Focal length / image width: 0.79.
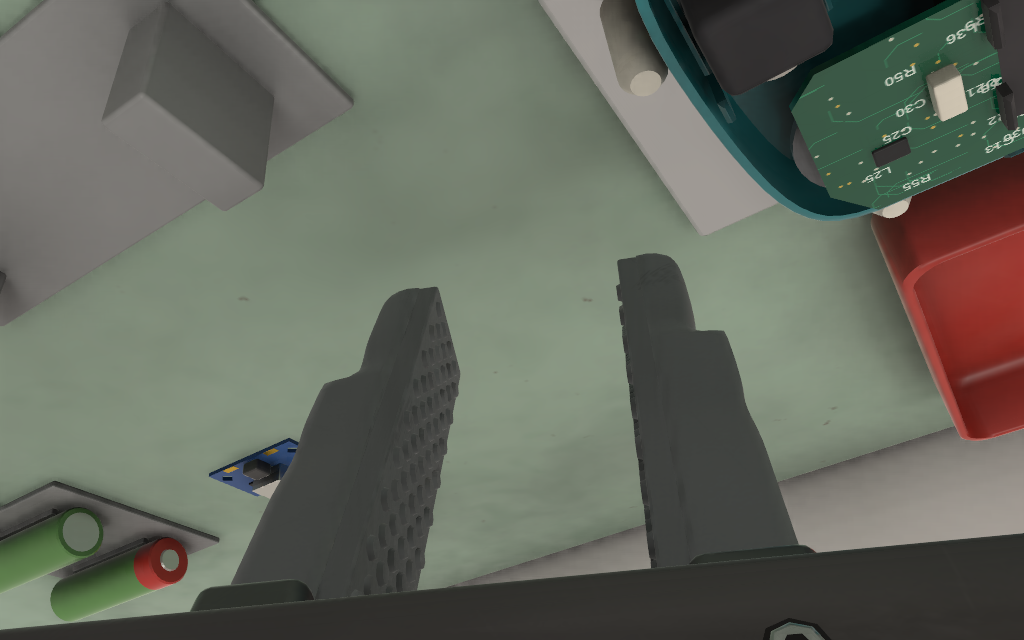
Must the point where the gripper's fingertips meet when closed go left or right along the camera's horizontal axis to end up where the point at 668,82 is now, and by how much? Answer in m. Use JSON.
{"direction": "right", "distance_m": 0.032}

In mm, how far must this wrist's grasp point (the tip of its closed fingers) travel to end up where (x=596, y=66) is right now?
66

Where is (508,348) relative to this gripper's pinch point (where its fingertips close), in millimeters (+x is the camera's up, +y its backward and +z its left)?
(-10, -128, 6)

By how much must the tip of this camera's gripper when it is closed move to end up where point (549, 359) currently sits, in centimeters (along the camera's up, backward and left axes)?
(-1.4, -13.6, -0.9)

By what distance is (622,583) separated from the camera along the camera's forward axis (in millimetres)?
64

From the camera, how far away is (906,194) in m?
0.18

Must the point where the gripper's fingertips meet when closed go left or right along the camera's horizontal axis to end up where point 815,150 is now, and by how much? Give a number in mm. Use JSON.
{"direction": "right", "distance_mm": 57}

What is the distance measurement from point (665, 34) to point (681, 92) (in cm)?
4.2

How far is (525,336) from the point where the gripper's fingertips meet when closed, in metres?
0.12

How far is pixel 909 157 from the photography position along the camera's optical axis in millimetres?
170

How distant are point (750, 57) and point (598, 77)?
54 mm

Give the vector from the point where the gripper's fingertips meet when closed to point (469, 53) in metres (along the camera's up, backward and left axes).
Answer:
(0.060, -0.032, 0.014)

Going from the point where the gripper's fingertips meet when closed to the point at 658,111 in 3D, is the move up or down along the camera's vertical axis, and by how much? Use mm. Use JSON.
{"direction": "up", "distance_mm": 50}

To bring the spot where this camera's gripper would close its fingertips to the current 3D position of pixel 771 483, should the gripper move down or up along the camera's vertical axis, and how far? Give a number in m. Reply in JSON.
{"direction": "down", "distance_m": 0.018}

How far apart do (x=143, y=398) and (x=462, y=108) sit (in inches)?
6.49

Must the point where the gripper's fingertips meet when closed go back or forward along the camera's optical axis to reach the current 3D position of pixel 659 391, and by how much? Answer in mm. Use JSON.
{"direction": "back", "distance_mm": 45}

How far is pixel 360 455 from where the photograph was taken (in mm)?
107

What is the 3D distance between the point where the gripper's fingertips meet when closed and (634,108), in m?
0.07

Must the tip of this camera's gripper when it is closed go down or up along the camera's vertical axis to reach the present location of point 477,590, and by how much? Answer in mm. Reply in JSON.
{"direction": "down", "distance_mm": 22}

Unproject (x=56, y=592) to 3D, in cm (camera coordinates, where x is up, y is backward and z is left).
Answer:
(-12.7, -38.1, 21.2)
